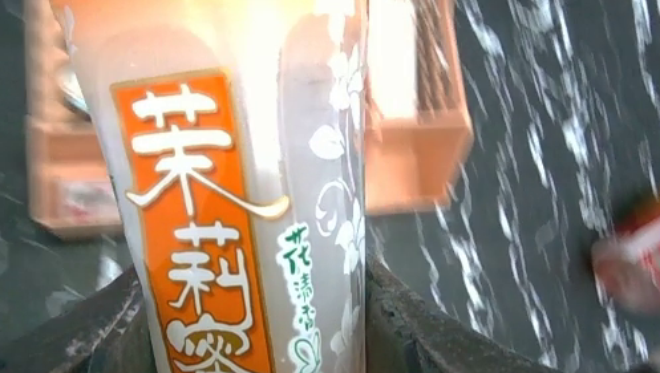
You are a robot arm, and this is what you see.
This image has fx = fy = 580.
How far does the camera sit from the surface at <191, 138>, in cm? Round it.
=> About 8 cm
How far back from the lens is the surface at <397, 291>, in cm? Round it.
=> About 11 cm
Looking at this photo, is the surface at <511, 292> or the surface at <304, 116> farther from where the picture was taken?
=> The surface at <511, 292>
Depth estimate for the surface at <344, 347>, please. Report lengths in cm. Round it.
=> About 10 cm
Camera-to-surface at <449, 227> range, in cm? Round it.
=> About 55 cm
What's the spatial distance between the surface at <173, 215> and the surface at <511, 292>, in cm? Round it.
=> About 52 cm
